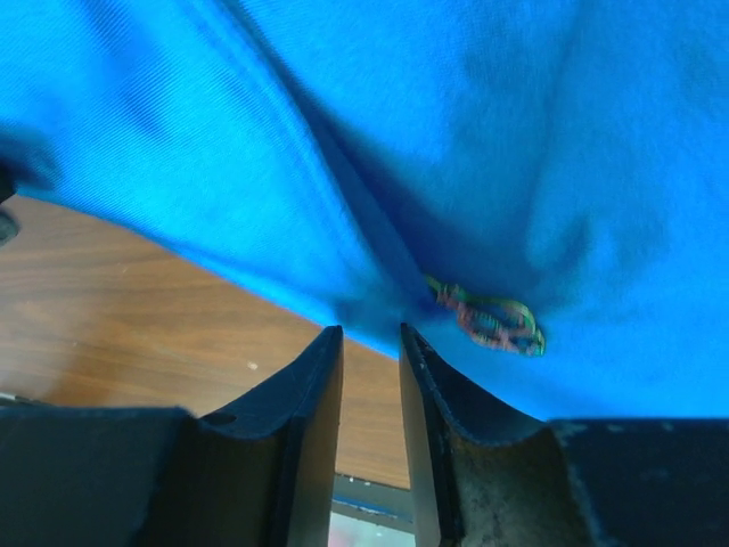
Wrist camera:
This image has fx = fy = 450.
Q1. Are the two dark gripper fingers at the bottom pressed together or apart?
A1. Slightly apart

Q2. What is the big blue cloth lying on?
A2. A brown wooden surface

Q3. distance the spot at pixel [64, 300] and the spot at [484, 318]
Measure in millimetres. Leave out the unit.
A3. 228

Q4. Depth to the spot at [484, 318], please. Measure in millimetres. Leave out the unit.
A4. 140

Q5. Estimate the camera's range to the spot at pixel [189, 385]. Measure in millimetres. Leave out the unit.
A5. 292

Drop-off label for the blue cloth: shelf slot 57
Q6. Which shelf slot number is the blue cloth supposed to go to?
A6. The blue cloth should go to shelf slot 57.

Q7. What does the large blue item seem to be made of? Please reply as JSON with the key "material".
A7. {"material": "fabric"}

